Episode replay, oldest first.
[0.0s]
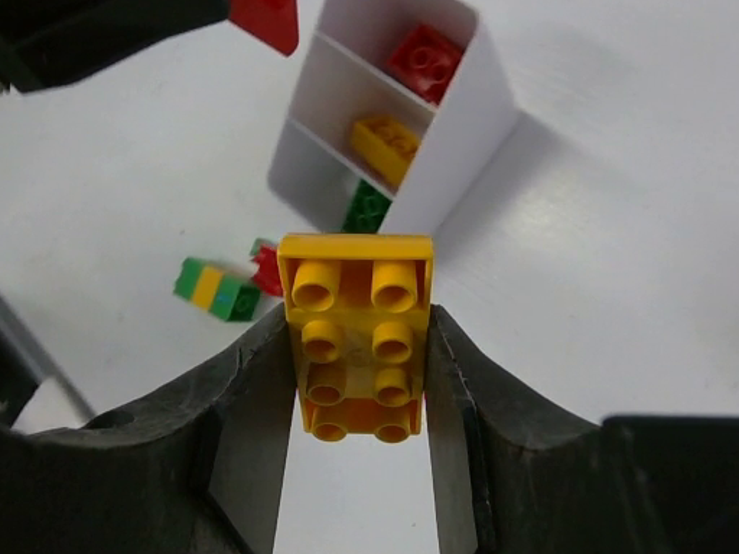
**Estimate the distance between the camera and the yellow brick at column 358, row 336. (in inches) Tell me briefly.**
5.0 inches from the camera.

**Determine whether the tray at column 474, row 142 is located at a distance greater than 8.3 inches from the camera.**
Yes

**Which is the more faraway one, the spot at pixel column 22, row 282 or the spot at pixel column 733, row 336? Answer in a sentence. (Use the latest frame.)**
The farther one is the spot at pixel column 22, row 282.

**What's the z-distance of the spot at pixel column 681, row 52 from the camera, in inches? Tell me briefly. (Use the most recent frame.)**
Maybe 13.3 inches.

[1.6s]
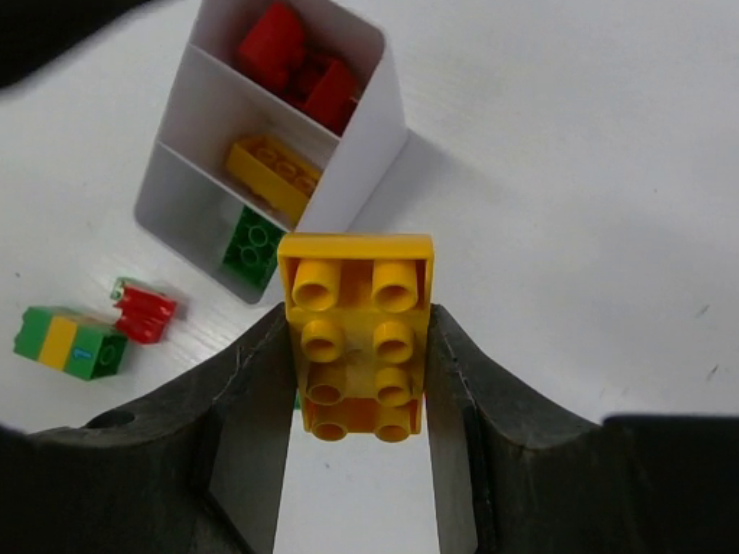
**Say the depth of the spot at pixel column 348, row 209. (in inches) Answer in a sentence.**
The camera is 13.4 inches from the spot at pixel column 348, row 209.

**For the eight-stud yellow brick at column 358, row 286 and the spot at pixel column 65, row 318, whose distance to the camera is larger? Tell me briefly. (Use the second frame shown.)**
The spot at pixel column 65, row 318 is more distant.

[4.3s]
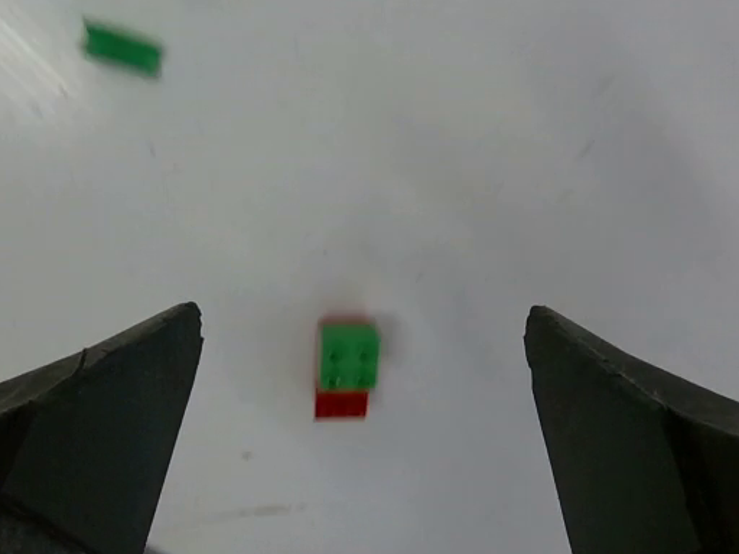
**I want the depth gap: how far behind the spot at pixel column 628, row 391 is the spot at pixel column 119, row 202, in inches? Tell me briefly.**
8.0 inches behind.

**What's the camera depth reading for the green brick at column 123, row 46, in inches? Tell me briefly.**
About 10.4 inches from the camera.

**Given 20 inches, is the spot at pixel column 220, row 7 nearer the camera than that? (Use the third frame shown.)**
Yes

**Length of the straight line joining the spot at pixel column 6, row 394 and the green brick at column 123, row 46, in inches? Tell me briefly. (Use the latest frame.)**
I'd say 8.8 inches.

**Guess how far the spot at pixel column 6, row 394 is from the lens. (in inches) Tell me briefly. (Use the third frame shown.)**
I'd say 3.5 inches.

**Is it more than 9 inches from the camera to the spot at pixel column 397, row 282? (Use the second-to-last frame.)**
No

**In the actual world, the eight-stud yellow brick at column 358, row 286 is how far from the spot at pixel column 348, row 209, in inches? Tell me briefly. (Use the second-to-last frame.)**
Roughly 8.6 inches.

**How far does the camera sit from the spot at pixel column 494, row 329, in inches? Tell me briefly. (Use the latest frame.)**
13.9 inches from the camera.

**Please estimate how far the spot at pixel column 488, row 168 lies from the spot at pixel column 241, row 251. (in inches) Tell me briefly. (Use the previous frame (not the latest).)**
Roughly 6.5 inches in a straight line.

